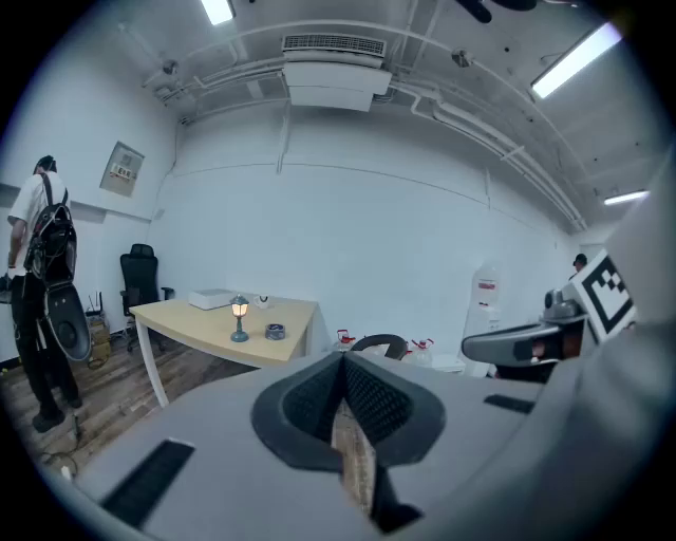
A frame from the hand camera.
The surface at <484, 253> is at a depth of 1.5 meters.
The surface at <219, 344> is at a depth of 0.5 meters.
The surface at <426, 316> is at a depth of 1.5 meters.
